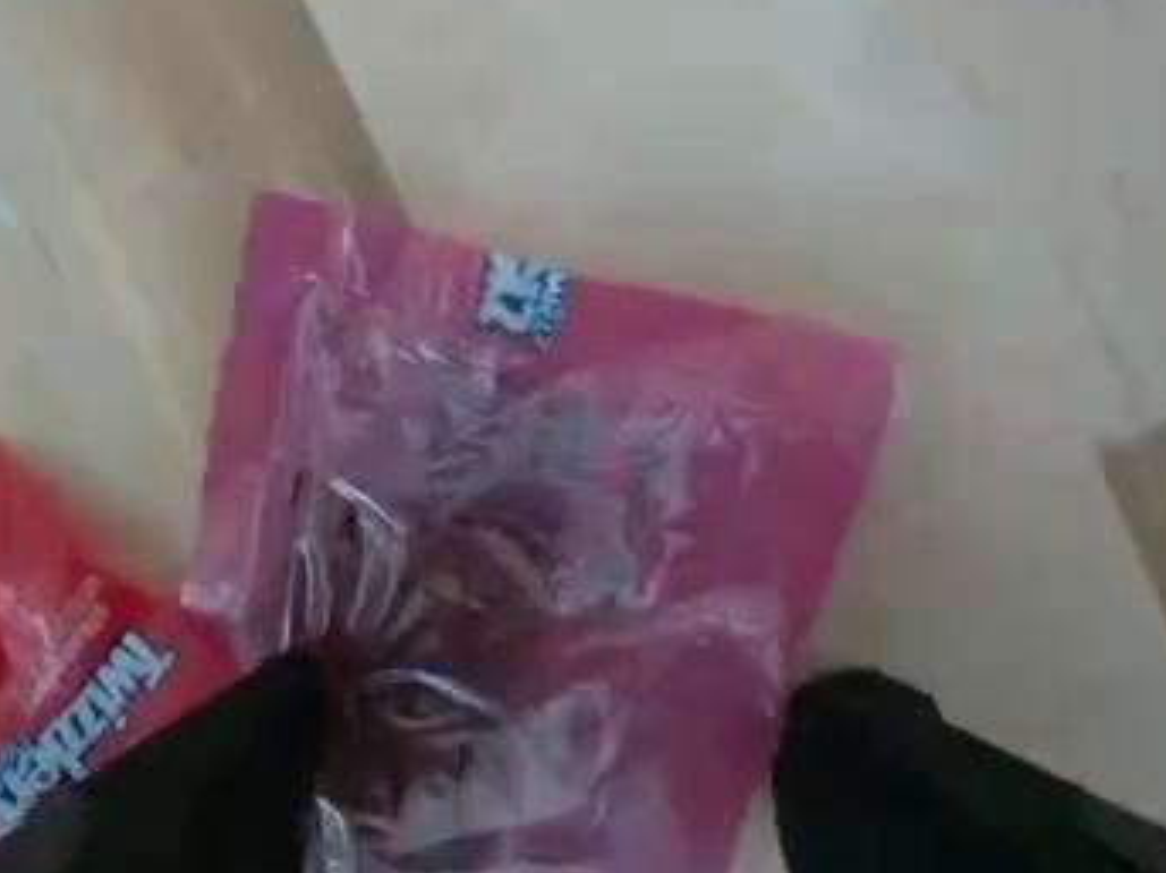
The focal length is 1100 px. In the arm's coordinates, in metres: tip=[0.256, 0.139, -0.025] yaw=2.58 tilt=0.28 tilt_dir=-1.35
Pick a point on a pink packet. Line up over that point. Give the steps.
Pink packet: pixel (535, 548)
Spot straight below the gripper: (550, 700)
Gap right in the picture ≈ 0.000 m
Gap up in the picture ≈ 0.017 m
Picture right, in the arm's axes = (cos(yaw), sin(yaw)) = (cos(2.58), sin(2.58)) = (-0.846, 0.533)
Picture up, in the arm's axes = (-sin(yaw), cos(yaw)) = (-0.533, -0.846)
Move = gap right × picture right + gap up × picture up = 0.000 × (-0.846, 0.533) + 0.017 × (-0.533, -0.846) = (-0.009, -0.014) m
Goal = tip + move = (0.256, 0.139) + (-0.009, -0.014) = (0.247, 0.125) m
Length of the move = √((-0.009)² + (-0.014)²) = 0.017 m
Lined up before moving (within 0.02 m)? 0.017 < 0.02, so yes
